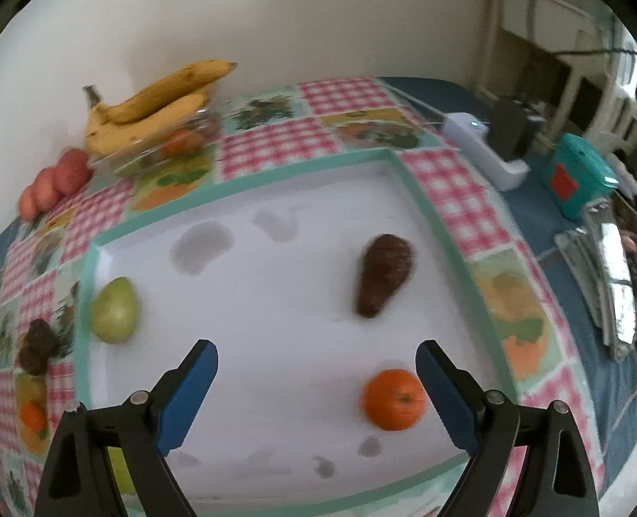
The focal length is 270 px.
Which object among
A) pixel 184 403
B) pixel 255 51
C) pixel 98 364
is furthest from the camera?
pixel 255 51

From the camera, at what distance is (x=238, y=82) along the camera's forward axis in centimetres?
34.6

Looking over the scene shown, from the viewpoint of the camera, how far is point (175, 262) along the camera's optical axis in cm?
19.8

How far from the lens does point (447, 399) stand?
0.240 feet

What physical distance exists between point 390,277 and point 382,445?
105mm

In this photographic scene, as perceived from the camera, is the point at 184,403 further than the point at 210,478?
No

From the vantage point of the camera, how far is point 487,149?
0.748ft

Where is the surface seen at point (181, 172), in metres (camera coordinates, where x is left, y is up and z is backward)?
(0.156, 0.099, -0.262)

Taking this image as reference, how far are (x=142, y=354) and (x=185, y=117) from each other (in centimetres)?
25.4

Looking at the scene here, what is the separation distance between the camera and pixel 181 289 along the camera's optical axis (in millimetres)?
185

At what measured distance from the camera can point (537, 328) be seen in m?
0.155

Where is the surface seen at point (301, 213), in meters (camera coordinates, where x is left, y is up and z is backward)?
(0.014, 0.036, -0.212)

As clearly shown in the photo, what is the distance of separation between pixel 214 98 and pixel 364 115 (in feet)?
0.616

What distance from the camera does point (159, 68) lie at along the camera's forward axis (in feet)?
0.914

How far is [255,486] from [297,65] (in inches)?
20.20

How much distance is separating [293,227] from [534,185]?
0.297m

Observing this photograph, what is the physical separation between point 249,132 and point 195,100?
0.271ft

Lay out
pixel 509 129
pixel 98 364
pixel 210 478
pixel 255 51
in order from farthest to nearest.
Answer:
pixel 255 51 > pixel 509 129 > pixel 98 364 > pixel 210 478

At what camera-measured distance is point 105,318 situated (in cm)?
13.9

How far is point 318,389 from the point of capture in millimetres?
147

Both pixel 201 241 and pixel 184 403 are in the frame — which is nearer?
pixel 184 403

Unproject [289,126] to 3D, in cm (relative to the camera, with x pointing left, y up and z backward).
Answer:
(3.6, 16.6, -30.0)

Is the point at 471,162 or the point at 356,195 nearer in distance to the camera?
the point at 356,195
